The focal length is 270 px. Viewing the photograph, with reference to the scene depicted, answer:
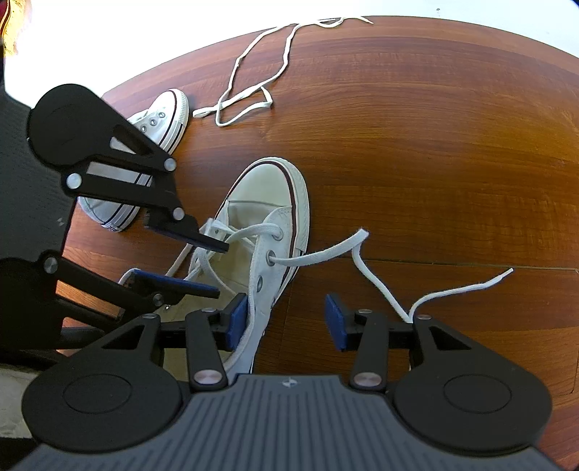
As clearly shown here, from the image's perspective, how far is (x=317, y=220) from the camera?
0.250 metres

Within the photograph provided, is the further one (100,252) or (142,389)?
(100,252)

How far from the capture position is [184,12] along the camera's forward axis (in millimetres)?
418

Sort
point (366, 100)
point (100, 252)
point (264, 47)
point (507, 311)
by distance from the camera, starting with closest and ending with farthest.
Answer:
1. point (507, 311)
2. point (366, 100)
3. point (100, 252)
4. point (264, 47)

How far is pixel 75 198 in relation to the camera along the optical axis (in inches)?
3.92

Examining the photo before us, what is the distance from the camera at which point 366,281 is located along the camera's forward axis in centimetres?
21.5

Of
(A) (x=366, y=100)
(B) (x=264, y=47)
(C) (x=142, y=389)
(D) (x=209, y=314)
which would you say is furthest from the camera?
(B) (x=264, y=47)

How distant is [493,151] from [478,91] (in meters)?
0.105

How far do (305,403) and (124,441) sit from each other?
0.121ft

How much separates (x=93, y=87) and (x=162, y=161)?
34.92 inches

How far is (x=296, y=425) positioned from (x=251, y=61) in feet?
1.637

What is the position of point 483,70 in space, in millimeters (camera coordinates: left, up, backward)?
(-285, 237, -260)

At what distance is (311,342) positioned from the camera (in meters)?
0.209

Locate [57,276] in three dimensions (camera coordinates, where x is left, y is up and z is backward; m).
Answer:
(0.109, -0.020, -0.093)

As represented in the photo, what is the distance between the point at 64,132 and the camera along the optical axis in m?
0.089

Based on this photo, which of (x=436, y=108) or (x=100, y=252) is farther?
(x=100, y=252)

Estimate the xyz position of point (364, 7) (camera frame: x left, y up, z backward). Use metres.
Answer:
(-0.148, 0.435, -0.366)

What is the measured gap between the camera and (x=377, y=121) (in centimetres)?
27.4

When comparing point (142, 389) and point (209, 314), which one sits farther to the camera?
point (209, 314)

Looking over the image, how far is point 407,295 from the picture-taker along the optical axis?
7.90 inches

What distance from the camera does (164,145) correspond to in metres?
0.342

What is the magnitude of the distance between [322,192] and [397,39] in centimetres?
31.9

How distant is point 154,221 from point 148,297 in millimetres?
43
